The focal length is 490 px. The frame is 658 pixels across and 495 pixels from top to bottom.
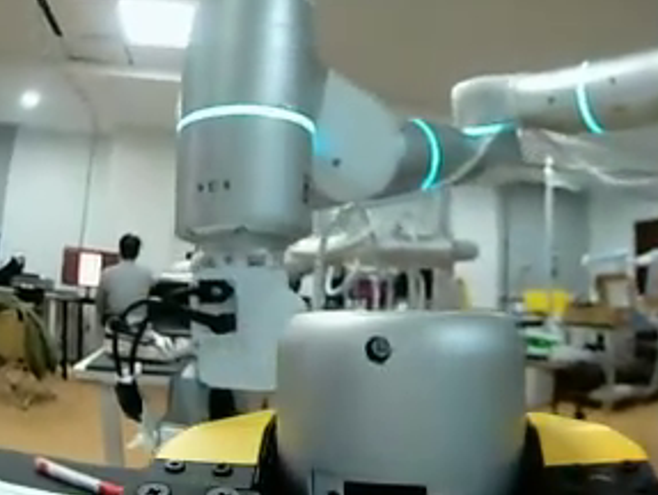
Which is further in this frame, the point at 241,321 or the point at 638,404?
the point at 638,404

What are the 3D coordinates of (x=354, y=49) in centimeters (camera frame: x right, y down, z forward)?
(14.8, -138.7, 321.1)

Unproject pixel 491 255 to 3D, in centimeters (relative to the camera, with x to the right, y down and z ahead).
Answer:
(158.0, 9.1, 455.8)

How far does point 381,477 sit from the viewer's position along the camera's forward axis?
74 millimetres

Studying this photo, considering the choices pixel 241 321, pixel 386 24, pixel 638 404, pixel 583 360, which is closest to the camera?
pixel 241 321

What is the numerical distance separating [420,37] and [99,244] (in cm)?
356.0

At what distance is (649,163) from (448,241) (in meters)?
3.242

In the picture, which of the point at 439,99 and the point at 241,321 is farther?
the point at 439,99

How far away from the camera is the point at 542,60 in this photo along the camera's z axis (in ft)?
9.905

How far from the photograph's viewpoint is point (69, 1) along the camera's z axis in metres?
2.547

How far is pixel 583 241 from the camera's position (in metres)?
4.706

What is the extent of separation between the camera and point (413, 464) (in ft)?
0.240

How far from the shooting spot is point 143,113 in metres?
4.319

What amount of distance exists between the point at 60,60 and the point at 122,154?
134.9 centimetres

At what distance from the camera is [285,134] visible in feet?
1.014

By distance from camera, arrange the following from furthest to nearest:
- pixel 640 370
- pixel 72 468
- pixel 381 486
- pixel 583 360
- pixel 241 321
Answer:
pixel 640 370, pixel 583 360, pixel 72 468, pixel 241 321, pixel 381 486

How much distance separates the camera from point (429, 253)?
1956 millimetres

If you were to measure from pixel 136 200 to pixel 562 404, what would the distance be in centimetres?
430.8

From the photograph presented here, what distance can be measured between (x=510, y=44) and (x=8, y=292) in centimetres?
461.7

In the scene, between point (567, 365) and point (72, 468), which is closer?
point (72, 468)

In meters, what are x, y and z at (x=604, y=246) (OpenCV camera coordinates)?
(2.997, 0.028, 4.726)

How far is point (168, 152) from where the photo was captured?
4.694 meters

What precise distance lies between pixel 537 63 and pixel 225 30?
336.3 centimetres
